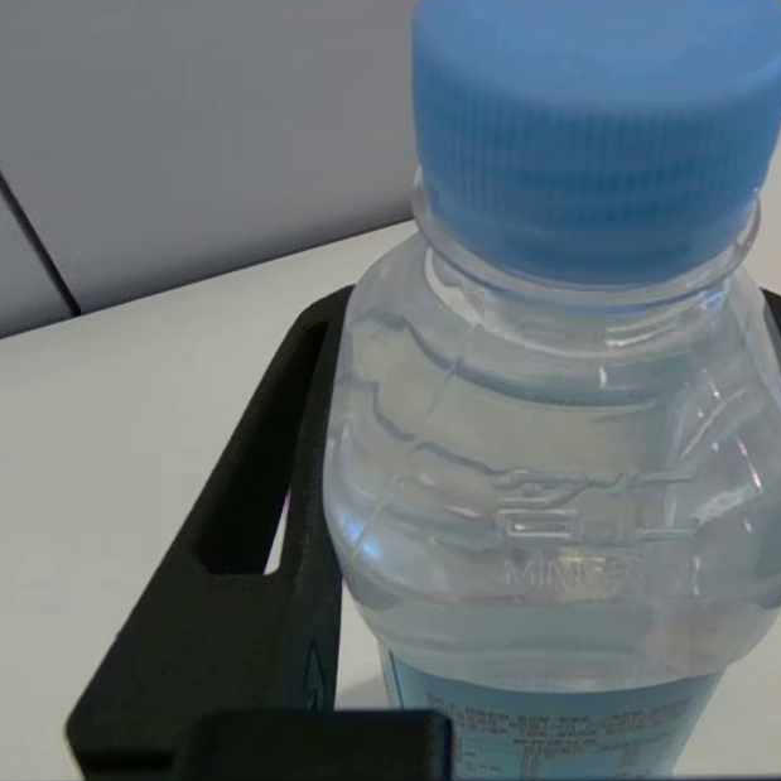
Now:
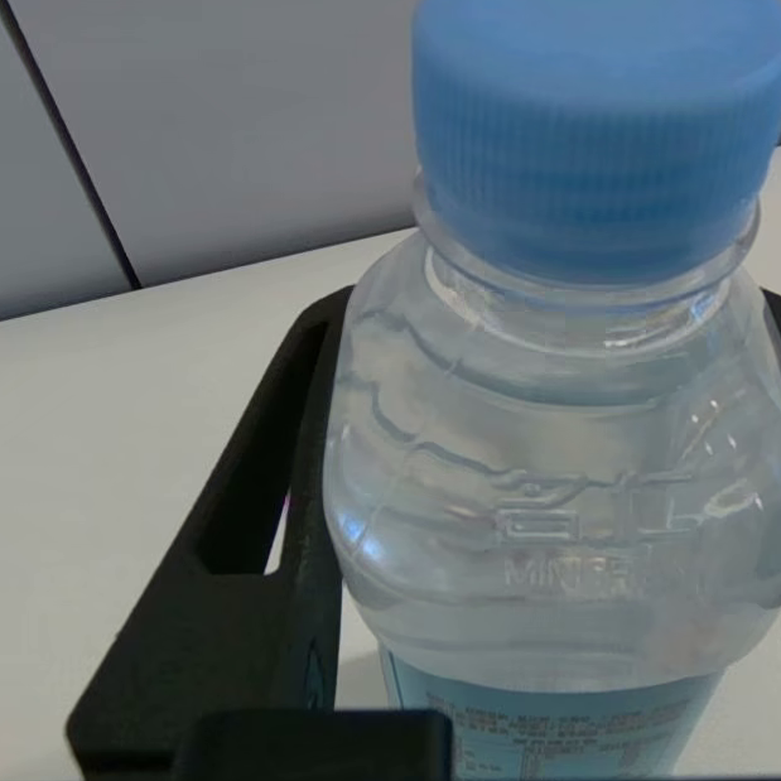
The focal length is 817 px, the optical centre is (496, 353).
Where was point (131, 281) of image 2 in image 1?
[71, 308]
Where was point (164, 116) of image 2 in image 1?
[91, 139]
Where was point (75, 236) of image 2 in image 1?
[8, 263]
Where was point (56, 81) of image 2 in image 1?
out of view
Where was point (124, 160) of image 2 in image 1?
[53, 185]
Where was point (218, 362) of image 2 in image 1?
[163, 379]
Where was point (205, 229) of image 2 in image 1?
[140, 247]
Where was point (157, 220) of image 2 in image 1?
[91, 241]
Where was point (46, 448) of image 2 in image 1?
out of view
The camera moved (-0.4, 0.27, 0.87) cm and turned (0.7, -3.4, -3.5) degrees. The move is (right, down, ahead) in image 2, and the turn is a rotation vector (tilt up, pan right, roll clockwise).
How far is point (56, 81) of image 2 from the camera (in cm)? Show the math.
Match in image 1: out of view, so can't triangulate
Depth ≈ 23.3 cm
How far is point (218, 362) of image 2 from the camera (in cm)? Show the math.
Match in image 1: (163, 379)
Lens distortion: small
With the camera's turn undone = (163, 379) rotated by (-0.7, 3.4, 3.5) degrees = (217, 370)
Disparity in y = 370 - 362 = 8 px, too small to triangulate
Depth ≈ 27.5 cm
